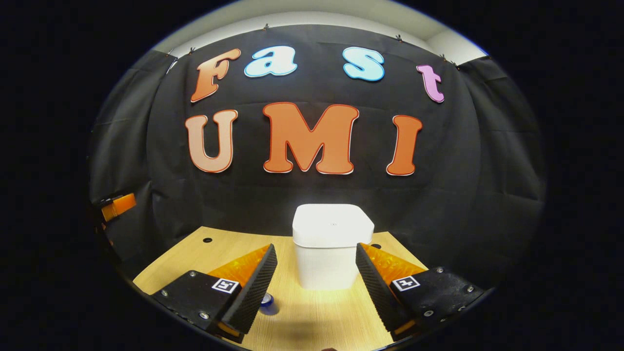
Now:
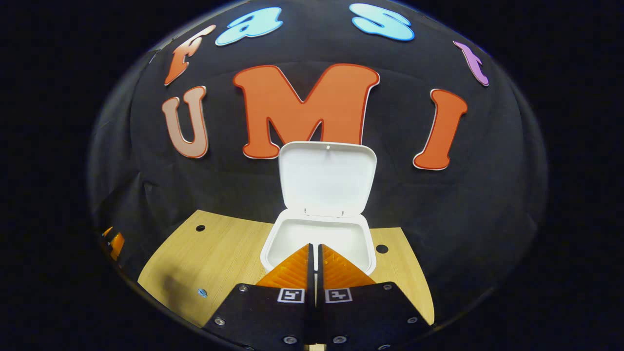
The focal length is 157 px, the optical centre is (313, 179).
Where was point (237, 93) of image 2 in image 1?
[264, 121]
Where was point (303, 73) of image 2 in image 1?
[311, 112]
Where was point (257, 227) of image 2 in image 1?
[263, 239]
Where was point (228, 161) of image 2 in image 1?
[246, 176]
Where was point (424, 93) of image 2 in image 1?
[388, 120]
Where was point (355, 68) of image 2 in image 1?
[344, 108]
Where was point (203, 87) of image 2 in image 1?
[235, 112]
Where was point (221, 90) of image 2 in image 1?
[249, 116]
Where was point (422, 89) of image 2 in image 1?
[386, 117]
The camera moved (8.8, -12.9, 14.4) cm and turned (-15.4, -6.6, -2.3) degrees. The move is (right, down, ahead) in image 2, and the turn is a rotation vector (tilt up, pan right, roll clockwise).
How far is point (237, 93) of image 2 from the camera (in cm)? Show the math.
Match in image 1: (264, 121)
Lens distortion: too large to triangulate
Estimated depth ≈ 33.2 cm
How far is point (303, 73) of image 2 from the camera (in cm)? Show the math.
Match in image 1: (311, 112)
Lens distortion: too large to triangulate
Estimated depth ≈ 29.9 cm
